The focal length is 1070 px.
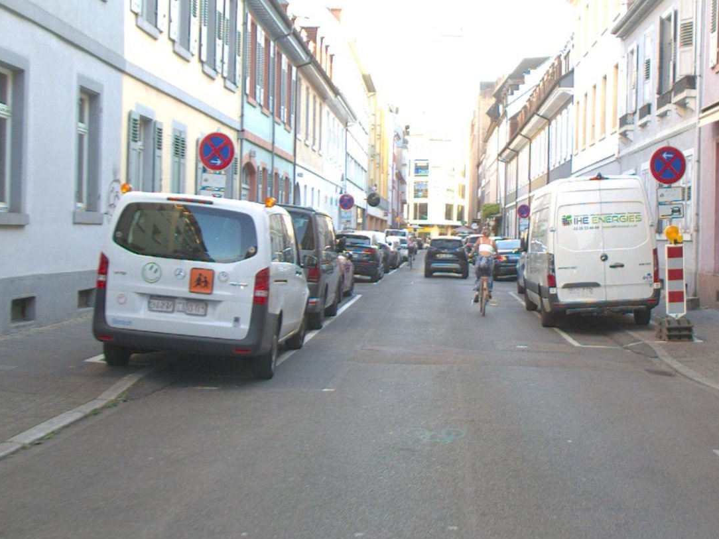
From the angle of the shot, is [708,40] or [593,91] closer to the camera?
[708,40]

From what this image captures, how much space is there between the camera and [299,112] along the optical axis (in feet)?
141

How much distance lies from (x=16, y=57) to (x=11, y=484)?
8350 mm

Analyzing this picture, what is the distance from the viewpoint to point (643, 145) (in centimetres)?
3097

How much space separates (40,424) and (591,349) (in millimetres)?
9805

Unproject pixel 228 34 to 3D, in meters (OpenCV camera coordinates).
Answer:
(-3.35, -5.73, 27.38)

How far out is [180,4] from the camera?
23.2 m

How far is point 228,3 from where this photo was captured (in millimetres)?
27315

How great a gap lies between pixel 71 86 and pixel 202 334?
6511 mm

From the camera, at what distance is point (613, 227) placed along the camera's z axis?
18283 millimetres

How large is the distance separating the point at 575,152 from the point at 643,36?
48.9ft

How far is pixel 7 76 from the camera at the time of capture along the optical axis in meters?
14.1

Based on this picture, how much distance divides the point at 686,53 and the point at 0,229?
17517 millimetres

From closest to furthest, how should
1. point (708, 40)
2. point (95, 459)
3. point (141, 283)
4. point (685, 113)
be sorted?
point (95, 459) → point (141, 283) → point (708, 40) → point (685, 113)

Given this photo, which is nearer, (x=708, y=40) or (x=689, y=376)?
(x=689, y=376)

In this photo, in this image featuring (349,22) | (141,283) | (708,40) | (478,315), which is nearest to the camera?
(141,283)

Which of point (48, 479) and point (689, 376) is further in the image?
point (689, 376)

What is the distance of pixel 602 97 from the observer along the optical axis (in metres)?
39.5

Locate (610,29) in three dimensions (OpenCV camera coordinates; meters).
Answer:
(8.94, -8.16, 37.61)

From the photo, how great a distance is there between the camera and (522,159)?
74465 millimetres

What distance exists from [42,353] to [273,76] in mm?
23589

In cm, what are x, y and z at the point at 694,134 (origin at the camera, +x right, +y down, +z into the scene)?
(795, -304, 2501)

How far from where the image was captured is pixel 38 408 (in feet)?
32.0
